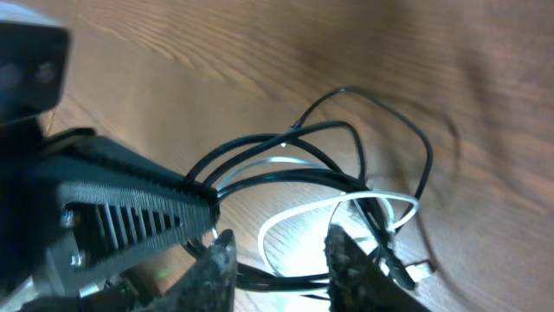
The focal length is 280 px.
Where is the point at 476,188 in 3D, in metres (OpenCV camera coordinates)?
(0.172, 0.029, 0.236)

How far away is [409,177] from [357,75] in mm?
117

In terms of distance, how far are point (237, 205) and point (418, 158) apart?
0.762 feet

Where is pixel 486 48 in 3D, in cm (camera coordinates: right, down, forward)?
(18.0, -9.0, 23.6)

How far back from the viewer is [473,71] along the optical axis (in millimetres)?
240

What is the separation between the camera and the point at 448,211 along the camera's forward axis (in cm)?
24.7

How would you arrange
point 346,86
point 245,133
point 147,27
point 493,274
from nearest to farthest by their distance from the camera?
point 493,274
point 346,86
point 245,133
point 147,27

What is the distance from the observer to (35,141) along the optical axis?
13.5 cm

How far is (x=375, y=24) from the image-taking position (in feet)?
0.947

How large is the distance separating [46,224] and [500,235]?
0.303 meters

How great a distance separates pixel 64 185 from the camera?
0.369ft

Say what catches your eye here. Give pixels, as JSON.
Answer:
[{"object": "white cable", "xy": [380, 199]}]

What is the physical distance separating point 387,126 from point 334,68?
0.289 feet

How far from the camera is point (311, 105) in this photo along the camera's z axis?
1.073 feet

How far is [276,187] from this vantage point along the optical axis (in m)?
0.350

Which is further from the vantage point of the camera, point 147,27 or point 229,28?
point 147,27

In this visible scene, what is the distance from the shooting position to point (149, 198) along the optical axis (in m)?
0.124

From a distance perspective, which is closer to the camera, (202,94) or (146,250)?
(146,250)
